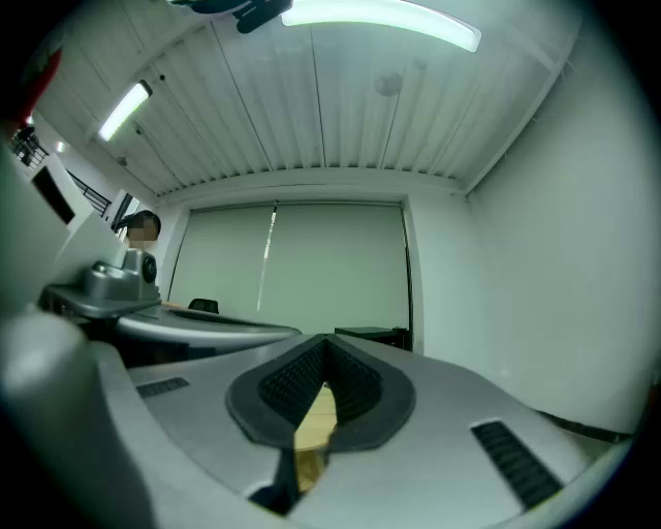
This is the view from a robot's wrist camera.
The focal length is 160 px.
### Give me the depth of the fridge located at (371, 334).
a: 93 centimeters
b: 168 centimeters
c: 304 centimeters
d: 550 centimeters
a

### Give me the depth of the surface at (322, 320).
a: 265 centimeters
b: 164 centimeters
b

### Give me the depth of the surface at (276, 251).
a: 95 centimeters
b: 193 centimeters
b

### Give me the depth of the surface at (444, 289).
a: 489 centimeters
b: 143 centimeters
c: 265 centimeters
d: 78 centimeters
b

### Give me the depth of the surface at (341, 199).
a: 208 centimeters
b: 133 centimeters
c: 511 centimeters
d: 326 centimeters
a

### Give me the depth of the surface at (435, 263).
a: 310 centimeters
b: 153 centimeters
b

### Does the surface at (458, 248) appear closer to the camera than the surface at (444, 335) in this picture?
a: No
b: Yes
a

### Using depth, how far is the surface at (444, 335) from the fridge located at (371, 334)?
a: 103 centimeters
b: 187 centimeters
a

